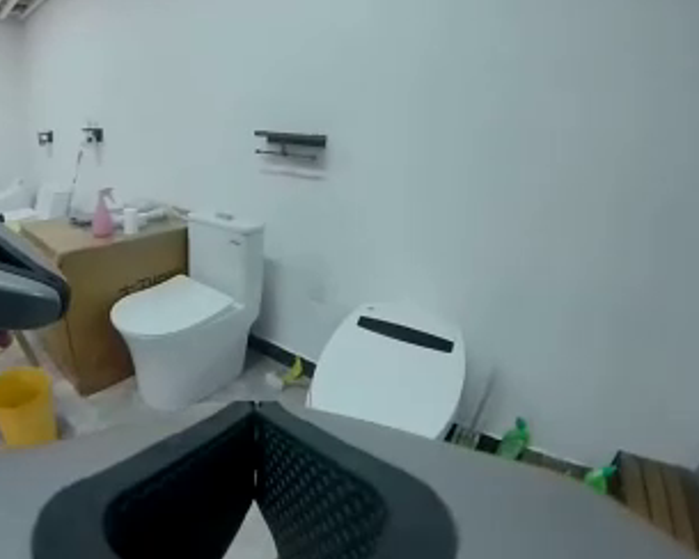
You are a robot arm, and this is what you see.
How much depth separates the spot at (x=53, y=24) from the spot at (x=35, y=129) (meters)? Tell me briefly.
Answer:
Estimated 0.58 m.
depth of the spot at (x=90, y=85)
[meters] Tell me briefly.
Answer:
It's roughly 1.89 m from the lens.
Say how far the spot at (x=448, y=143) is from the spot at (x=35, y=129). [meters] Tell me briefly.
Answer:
Roughly 4.13 m in a straight line.
